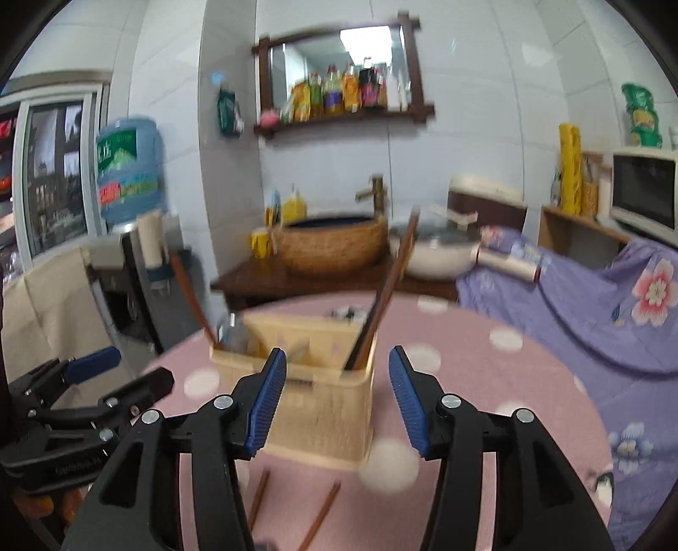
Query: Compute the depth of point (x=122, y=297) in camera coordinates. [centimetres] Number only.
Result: 75.3
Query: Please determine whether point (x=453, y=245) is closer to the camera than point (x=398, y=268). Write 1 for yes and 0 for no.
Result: 0
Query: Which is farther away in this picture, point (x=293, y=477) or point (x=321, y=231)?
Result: point (x=321, y=231)
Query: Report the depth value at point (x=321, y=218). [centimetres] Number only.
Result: 100.5
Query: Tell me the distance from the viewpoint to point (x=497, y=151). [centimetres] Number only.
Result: 82.4
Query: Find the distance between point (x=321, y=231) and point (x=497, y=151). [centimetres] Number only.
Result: 81.8
